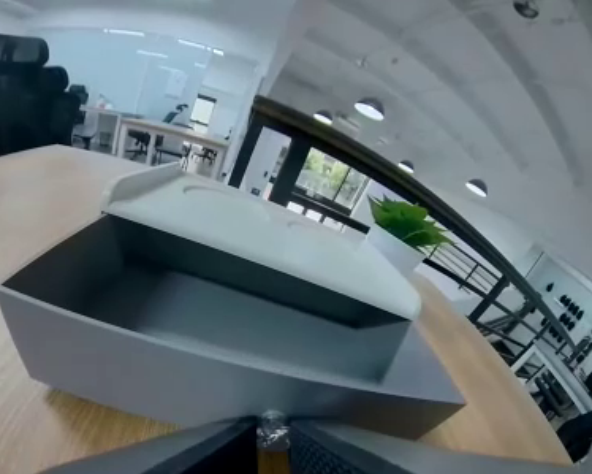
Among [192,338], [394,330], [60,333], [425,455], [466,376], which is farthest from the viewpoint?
[466,376]

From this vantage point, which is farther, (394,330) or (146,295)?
(394,330)

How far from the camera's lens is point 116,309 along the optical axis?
0.133 metres

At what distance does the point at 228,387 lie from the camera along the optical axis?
0.086m

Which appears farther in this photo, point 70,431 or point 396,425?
point 396,425

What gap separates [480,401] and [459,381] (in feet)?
0.142

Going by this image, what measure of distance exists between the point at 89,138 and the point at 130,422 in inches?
86.67

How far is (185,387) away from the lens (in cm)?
8.3

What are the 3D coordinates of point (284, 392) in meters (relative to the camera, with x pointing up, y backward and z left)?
(-0.068, -0.090, 0.004)

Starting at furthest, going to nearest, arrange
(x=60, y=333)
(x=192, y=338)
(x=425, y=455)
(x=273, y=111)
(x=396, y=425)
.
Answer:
(x=273, y=111), (x=192, y=338), (x=396, y=425), (x=60, y=333), (x=425, y=455)

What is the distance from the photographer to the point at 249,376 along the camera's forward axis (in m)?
0.086

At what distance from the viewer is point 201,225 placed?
150 millimetres

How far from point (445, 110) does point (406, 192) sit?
5719 mm

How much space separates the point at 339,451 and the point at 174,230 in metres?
0.139

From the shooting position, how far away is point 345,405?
97 mm

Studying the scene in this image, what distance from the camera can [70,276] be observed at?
0.110 meters

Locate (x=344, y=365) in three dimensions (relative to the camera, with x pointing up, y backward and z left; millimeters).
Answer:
(-105, -179, -43)

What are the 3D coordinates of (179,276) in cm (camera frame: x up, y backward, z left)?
(-3.1, -19.2, 10.1)

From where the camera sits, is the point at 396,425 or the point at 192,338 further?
the point at 192,338

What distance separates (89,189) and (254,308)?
340 millimetres

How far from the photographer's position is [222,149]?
2.302m

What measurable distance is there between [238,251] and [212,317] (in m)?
0.061

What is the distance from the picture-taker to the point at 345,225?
0.929m
